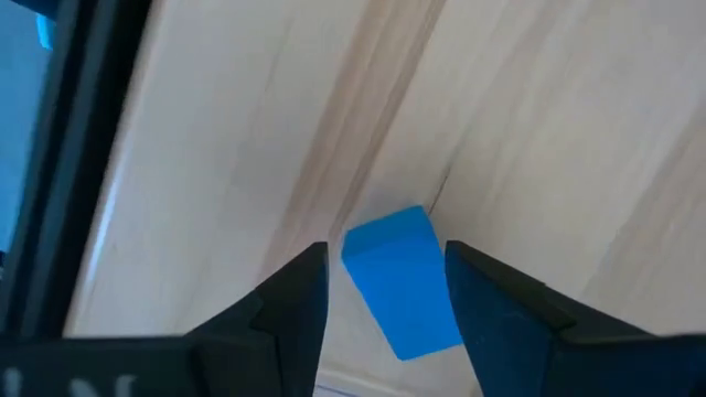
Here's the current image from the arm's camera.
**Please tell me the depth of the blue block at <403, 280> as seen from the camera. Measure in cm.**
It's 11.2 centimeters away.

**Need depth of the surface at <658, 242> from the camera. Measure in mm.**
Estimated at 124 millimeters.

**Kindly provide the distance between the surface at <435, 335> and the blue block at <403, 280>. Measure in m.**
Roughly 0.023 meters in a straight line.

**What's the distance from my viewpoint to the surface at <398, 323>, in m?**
About 0.116 meters from the camera.

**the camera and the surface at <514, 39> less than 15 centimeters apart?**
Yes.

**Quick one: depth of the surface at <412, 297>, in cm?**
Close to 11.3 centimeters.

